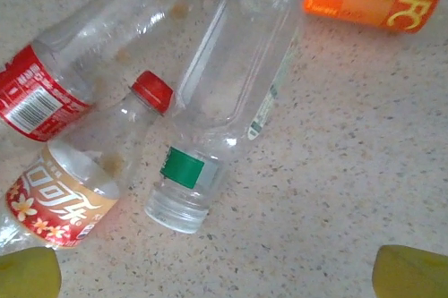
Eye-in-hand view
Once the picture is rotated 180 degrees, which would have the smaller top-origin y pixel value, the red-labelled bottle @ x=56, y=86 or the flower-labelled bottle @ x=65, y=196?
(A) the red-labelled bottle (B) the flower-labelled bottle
B
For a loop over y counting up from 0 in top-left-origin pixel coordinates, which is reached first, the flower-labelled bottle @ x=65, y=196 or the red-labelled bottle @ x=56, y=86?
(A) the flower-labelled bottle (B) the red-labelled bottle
B
